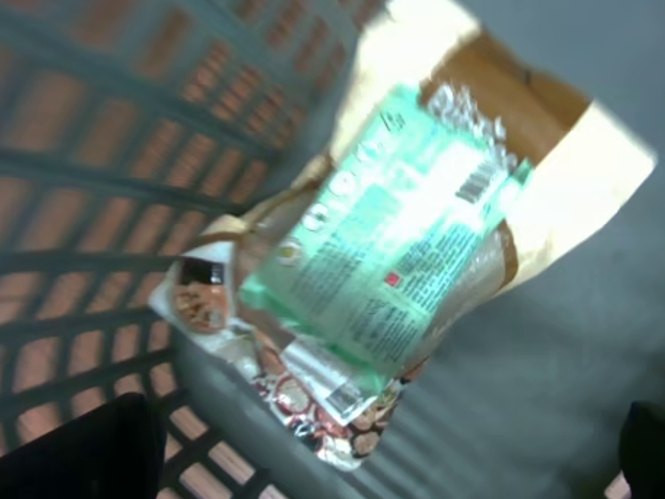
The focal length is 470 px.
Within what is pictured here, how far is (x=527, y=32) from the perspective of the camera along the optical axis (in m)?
0.235

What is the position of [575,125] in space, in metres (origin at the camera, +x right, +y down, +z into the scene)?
(0.118, -0.060, 0.218)

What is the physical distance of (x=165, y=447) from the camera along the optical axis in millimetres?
244

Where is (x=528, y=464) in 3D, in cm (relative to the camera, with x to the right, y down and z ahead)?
(10.3, 11.3, 23.6)

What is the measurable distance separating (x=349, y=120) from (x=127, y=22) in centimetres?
10.8

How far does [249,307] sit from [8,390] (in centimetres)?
10.0

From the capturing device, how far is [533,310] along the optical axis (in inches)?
9.28

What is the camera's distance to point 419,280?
20.1cm

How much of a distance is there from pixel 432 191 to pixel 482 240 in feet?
0.103

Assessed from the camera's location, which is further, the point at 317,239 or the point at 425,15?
the point at 425,15

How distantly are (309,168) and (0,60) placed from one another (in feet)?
0.463

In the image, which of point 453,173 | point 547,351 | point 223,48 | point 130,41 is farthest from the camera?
point 547,351

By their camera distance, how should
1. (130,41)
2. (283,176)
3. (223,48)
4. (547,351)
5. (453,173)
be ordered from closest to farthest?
(130,41), (223,48), (453,173), (547,351), (283,176)

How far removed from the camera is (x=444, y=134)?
21.2 cm

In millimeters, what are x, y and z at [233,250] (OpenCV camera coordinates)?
(-50, 1, 253)

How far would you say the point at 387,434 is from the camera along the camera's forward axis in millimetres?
260

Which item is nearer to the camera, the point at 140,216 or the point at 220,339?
the point at 140,216

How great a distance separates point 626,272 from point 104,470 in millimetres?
232

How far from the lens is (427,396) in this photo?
0.831 feet

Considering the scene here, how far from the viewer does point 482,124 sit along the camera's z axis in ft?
0.713

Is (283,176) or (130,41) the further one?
(283,176)

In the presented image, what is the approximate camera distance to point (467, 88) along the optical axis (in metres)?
0.223

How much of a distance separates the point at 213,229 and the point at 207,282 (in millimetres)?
29
